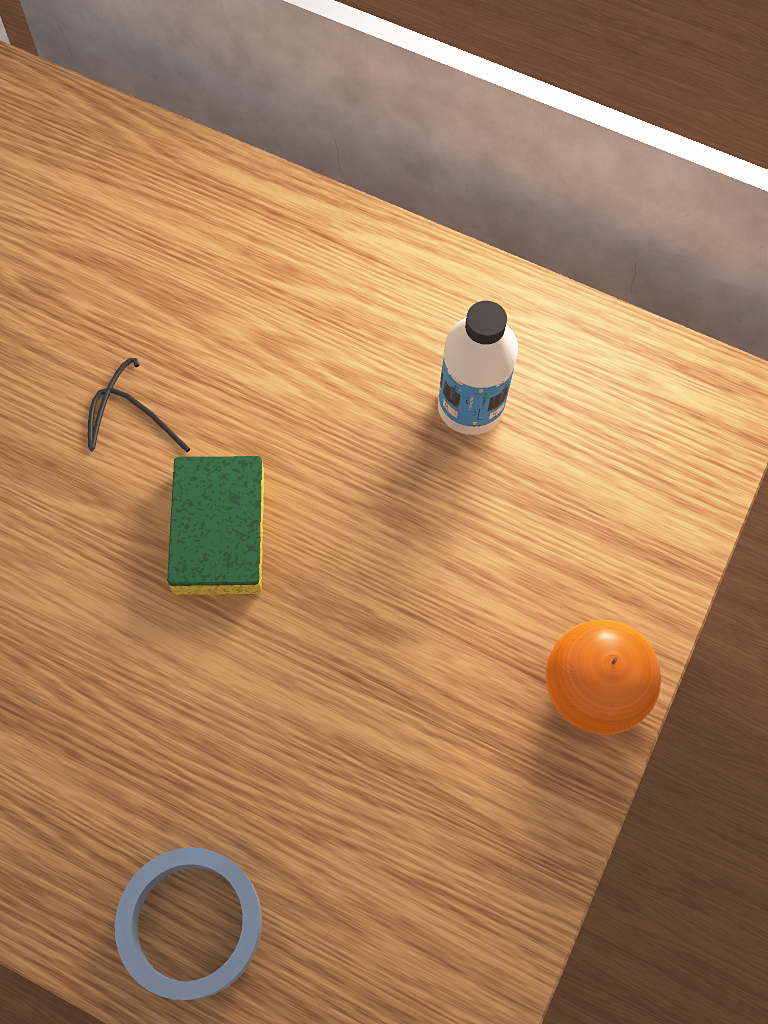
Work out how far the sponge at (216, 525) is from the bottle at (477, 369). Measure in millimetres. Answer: They're about 235 mm apart.
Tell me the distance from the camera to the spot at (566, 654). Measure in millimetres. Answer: 839 mm or so.
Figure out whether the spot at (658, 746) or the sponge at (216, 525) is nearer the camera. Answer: Closer: the sponge at (216, 525)
